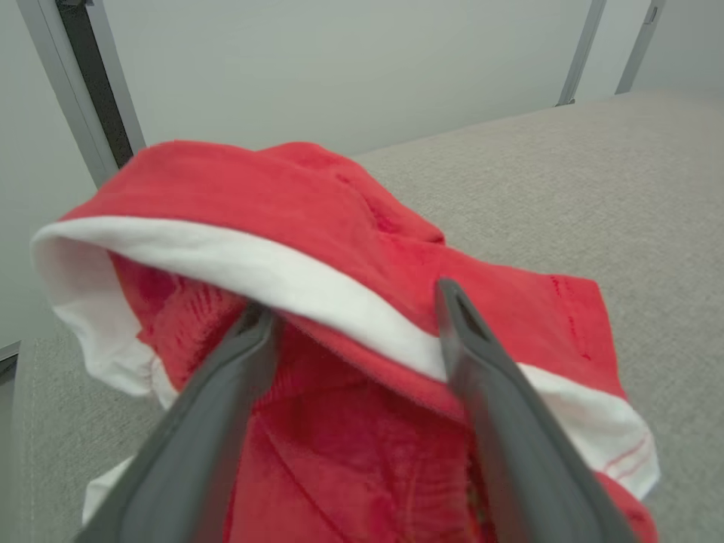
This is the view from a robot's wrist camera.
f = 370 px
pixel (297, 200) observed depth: 11 cm.
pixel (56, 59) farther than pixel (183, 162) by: 29 cm.
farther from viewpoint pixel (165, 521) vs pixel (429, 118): Pixel (429, 118).
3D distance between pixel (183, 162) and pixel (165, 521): 8 cm.
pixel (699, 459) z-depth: 13 cm.
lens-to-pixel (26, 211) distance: 44 cm.
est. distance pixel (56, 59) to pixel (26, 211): 19 cm.
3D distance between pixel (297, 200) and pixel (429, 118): 76 cm.
